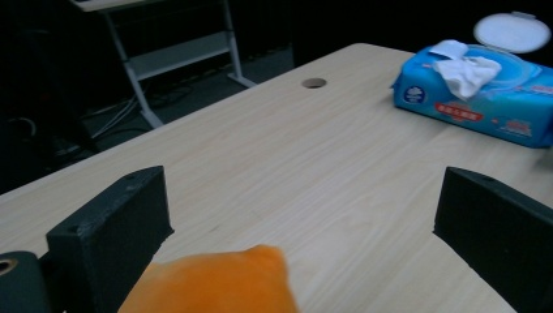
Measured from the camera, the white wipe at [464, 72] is 36.3 centimeters away.
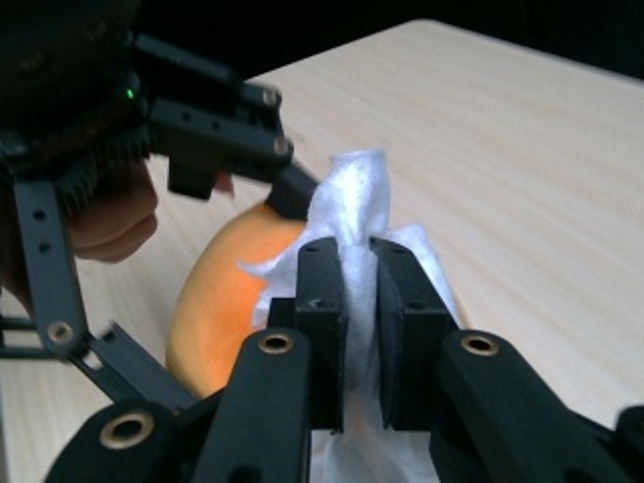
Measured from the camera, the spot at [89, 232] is 16.6 centimeters away.
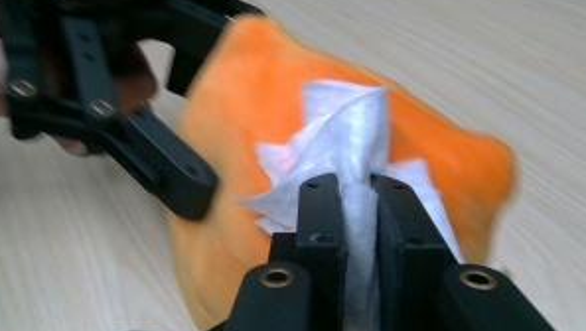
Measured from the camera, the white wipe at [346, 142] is 10.3 centimeters away.
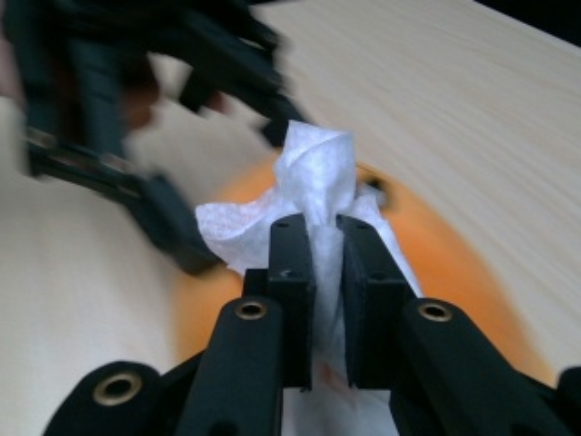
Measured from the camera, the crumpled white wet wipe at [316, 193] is 9.1 centimeters away.
